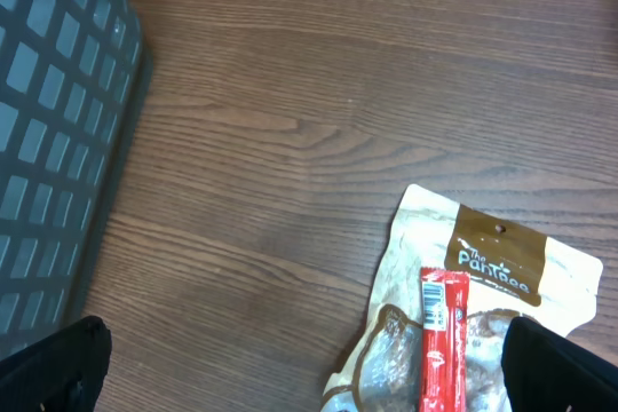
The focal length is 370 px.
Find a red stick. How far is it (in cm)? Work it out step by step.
Location: (445, 285)
Edges: (422, 340), (465, 341)
Size in the image = sqrt((465 - 422)^2 + (341 - 340)^2) = 43 px
True size: about 2.8 cm
Depth = focal length * true size / size in the image = 370 * 2.8 / 43 = 24.1 cm
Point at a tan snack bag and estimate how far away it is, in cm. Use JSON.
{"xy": [535, 278], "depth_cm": 27.0}
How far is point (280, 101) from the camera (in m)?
0.342
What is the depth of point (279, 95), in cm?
34.4
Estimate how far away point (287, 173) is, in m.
0.328
